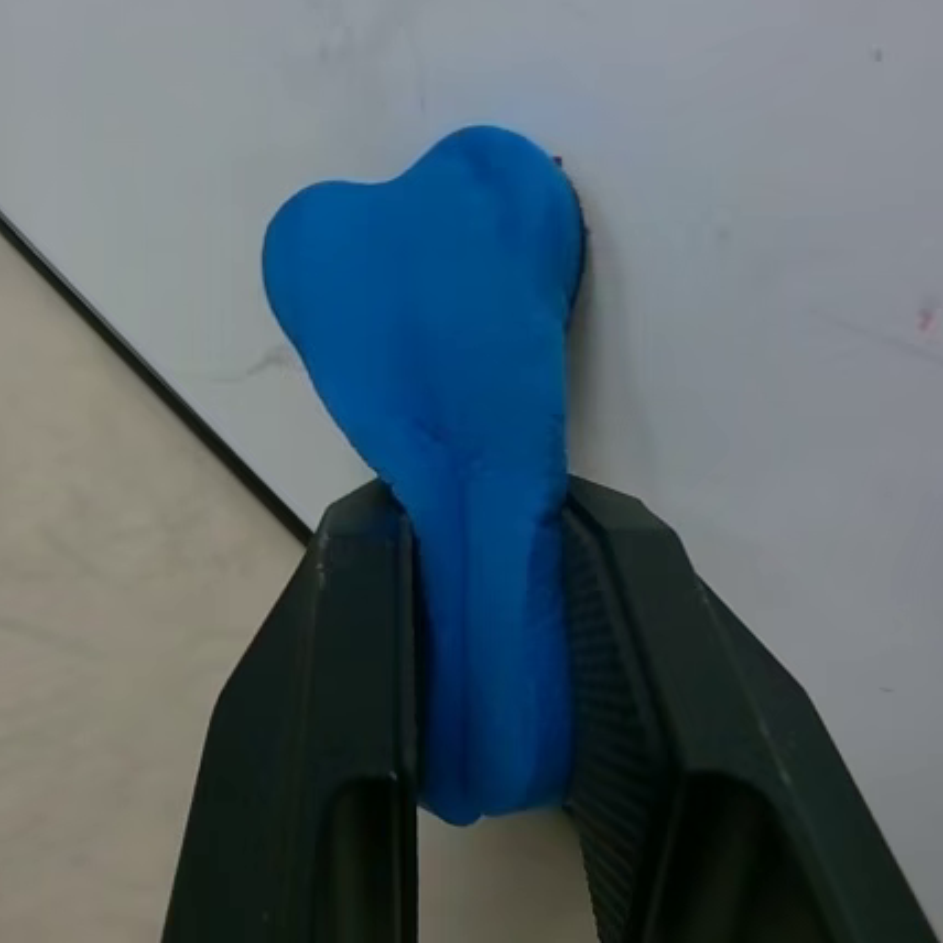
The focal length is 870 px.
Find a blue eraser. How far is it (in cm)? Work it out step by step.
Location: (421, 287)
Edges: (400, 177), (572, 741)
Size in the image = √((572 − 400)² + (741 − 177)²) = 590 px
Physical size ≈ 6.1 cm
Distance from the camera = focal length × physical size / size in the image = 870 × 6.1 / 590 = 9.0 cm
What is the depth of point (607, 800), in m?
0.071
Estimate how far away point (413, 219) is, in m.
0.094
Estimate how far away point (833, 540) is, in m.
0.090
